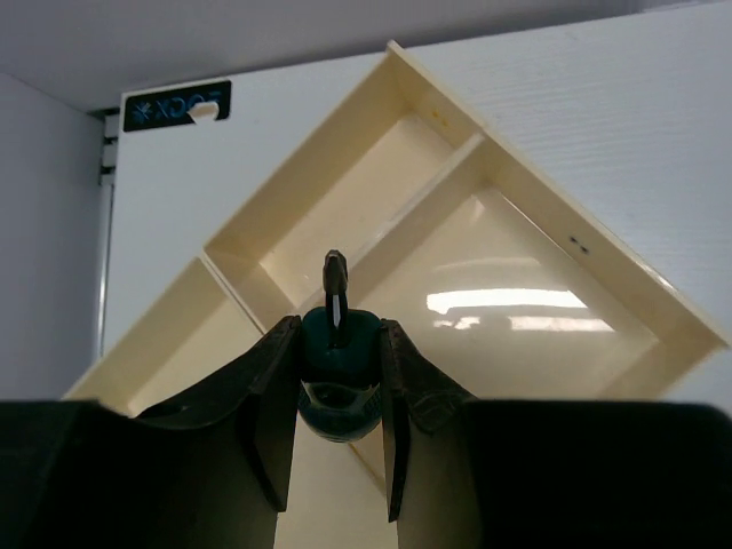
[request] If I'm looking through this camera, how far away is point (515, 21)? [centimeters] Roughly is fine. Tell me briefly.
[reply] Point (515, 21) has a depth from the camera of 30 cm.
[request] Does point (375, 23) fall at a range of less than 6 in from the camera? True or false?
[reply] False.
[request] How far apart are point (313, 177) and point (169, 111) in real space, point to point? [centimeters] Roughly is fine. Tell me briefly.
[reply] distance from point (313, 177) to point (169, 111) is roughly 18 cm
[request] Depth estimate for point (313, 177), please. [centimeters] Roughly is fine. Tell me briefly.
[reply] Point (313, 177) sits 30 cm from the camera.
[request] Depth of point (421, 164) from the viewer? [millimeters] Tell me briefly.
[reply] Point (421, 164) appears at a camera distance of 311 mm.
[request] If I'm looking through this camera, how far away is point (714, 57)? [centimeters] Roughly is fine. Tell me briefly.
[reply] Along the camera's viewing axis, point (714, 57) is 27 cm out.
